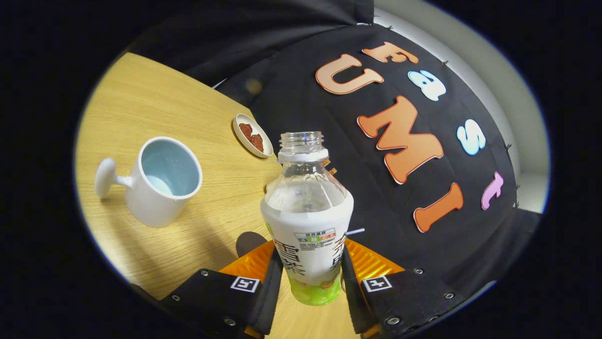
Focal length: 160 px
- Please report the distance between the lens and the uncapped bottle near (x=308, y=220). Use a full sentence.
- The camera sees the uncapped bottle near (x=308, y=220) at a depth of 7.9 cm.
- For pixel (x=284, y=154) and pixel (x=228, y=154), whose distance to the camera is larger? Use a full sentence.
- Of pixel (x=284, y=154) and pixel (x=228, y=154), the one farther from the camera is pixel (x=228, y=154).
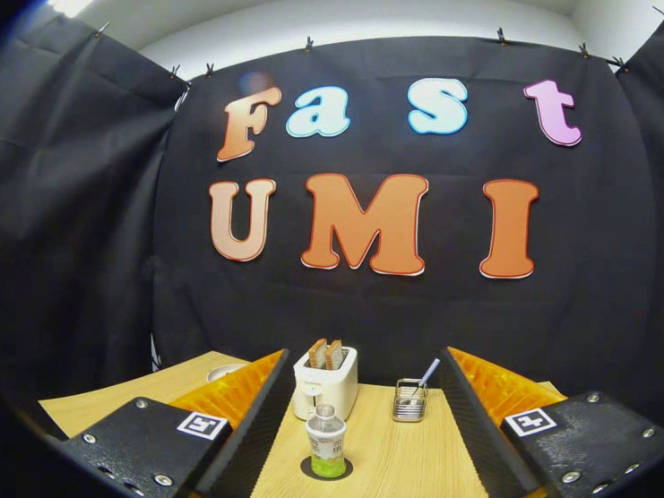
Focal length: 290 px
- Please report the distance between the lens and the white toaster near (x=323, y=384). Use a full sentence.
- The camera sees the white toaster near (x=323, y=384) at a depth of 51.1 cm.
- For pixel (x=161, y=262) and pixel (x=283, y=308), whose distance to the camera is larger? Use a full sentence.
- Of pixel (x=161, y=262) and pixel (x=283, y=308), the one farther from the camera is pixel (x=161, y=262).
